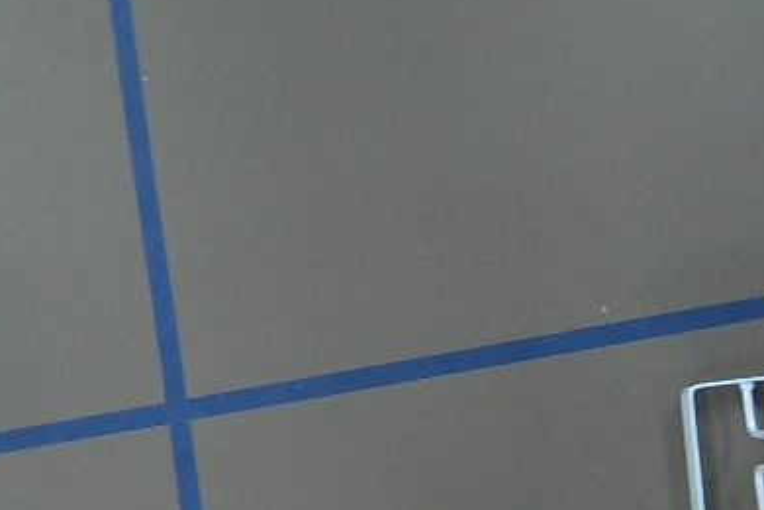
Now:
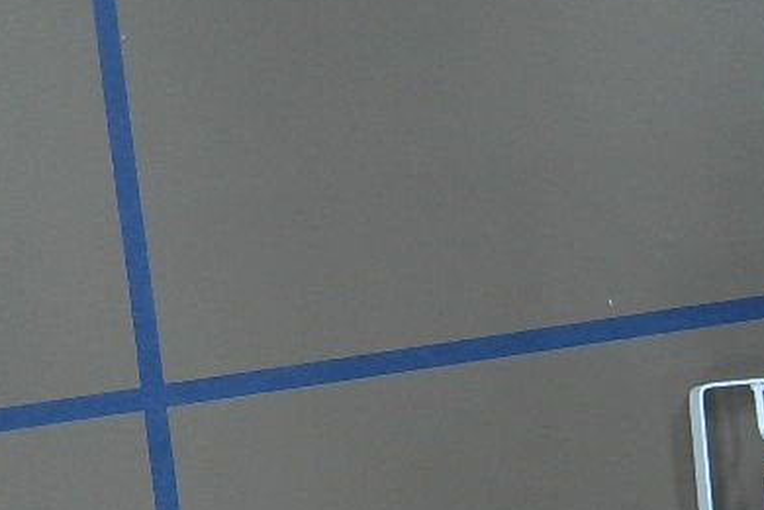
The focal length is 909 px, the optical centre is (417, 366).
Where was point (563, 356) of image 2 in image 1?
[558, 362]
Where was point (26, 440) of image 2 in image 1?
[63, 453]
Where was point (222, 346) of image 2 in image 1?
[239, 361]
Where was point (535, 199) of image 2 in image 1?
[528, 214]
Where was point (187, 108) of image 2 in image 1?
[200, 141]
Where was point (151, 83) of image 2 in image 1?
[167, 118]
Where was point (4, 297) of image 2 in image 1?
[40, 321]
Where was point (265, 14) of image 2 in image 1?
[270, 49]
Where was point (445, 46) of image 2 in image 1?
[440, 71]
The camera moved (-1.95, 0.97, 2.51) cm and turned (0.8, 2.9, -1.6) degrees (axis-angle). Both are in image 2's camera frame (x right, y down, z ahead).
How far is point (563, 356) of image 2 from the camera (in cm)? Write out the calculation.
Match in image 1: (558, 362)
Lens distortion: small
Corrected for the turn = (558, 362) rotated by (-0.8, -2.9, 1.6) degrees = (511, 378)
Parallax in x = 511 - 563 = -52 px
Pixels from centre = 511 - 417 = 94 px
Depth = (focal length · move right - pixels from centre · move ahead) / parallax = (909 · (-1.95) - 94 · 2.51) / (-52) = (-1772.55 - 235.94) / (-52) = -2008.49 / (-52) = 38.6 cm
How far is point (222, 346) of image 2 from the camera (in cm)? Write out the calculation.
Match in image 1: (239, 361)
Lens distortion: small
Corrected for the turn = (239, 361) rotated by (-0.8, -2.9, 1.6) degrees = (191, 368)
Parallax in x = 191 - 222 = -31 px
Pixels from centre = 191 - 417 = -226 px
Depth = (focal length · move right - pixels from centre · move ahead) / parallax = (909 · (-1.95) - (-226) · 2.51) / (-31) = (-1772.55 - (-567.26)) / (-31) = -1205.29 / (-31) = 38.9 cm
